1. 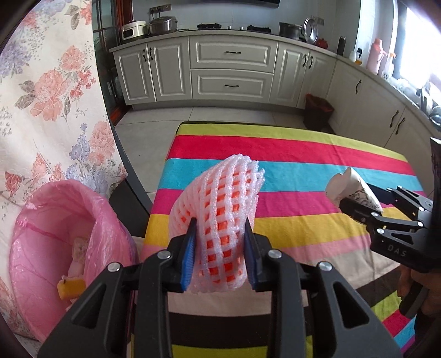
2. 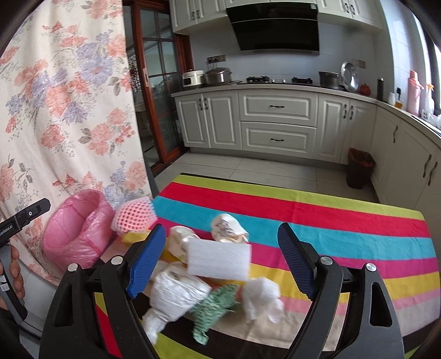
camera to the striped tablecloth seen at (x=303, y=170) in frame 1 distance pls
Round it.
about 0.28 meters
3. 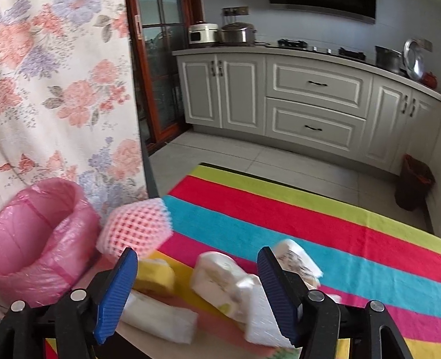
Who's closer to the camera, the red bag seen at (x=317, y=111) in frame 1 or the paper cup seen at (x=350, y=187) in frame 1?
the paper cup
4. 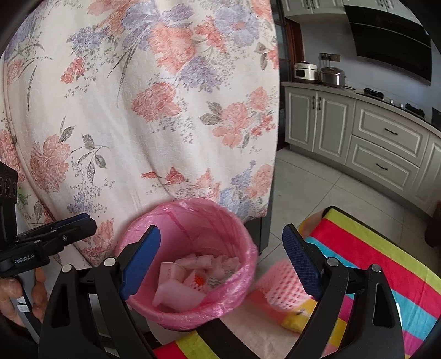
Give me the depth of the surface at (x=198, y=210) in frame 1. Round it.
about 0.10 meters
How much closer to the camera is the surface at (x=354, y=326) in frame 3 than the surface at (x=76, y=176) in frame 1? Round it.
0.24 meters
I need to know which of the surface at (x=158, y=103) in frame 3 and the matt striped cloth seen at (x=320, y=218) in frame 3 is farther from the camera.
the surface at (x=158, y=103) in frame 3
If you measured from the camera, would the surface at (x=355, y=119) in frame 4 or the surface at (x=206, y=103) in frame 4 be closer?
the surface at (x=206, y=103) in frame 4
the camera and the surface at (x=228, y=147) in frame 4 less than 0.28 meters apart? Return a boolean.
false
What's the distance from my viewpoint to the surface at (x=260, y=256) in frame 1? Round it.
about 0.08 meters
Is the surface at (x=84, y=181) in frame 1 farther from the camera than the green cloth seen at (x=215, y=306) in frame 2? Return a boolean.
true
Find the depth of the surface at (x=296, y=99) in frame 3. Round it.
about 1.42 meters
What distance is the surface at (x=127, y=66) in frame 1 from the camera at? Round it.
about 1.17 meters
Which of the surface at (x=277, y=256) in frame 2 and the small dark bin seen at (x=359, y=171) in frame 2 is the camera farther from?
the small dark bin seen at (x=359, y=171) in frame 2
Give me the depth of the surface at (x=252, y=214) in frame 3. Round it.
about 0.36 meters
